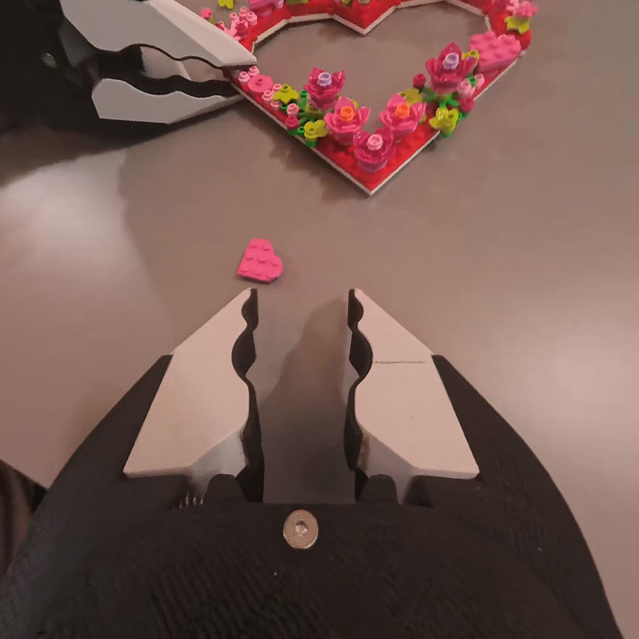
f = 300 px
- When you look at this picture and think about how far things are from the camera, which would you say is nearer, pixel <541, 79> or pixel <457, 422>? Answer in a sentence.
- It's pixel <457, 422>.
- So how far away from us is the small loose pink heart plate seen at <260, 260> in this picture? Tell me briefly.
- Somewhere near 0.169 meters.
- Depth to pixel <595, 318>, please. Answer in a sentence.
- It's 0.150 meters away.
